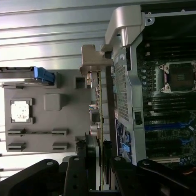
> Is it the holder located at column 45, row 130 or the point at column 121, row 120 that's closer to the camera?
The point at column 121, row 120
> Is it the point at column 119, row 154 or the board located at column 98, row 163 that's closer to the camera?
The board located at column 98, row 163
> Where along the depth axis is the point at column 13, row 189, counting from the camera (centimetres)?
7.2 cm
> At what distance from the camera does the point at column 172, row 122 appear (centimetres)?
40.3 cm
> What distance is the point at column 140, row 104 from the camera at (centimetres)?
24.5 cm
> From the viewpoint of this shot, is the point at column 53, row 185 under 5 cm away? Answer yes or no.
No
